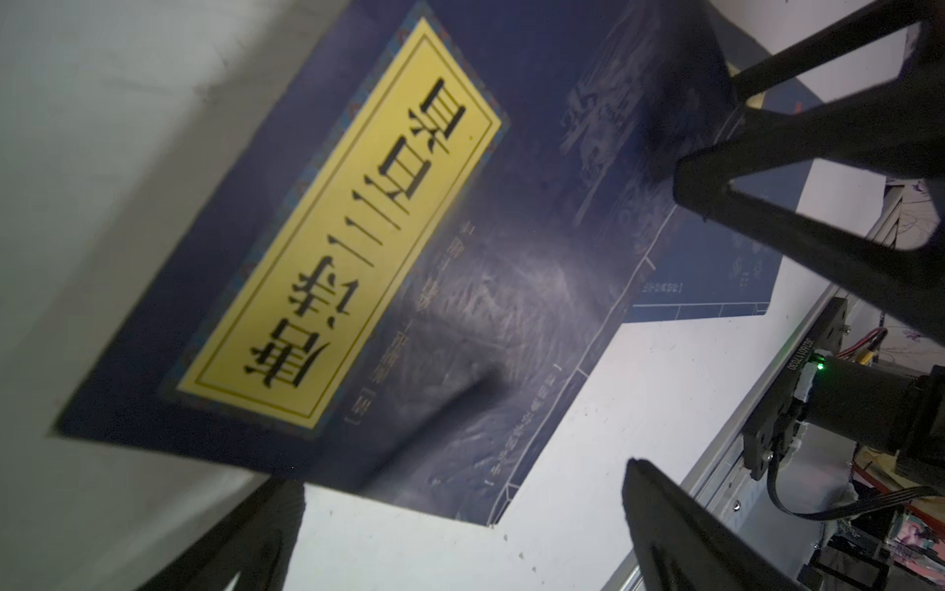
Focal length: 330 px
Question: Gripper-frame vertical error to the yellow label @ (x=283, y=345)? Write numbers in words.
Answer: up: four centimetres

Question: Looking at the image, how far left or right of the fingertips is the yellow label @ (x=283, y=345)? Write numbers in words.
Answer: left: four centimetres

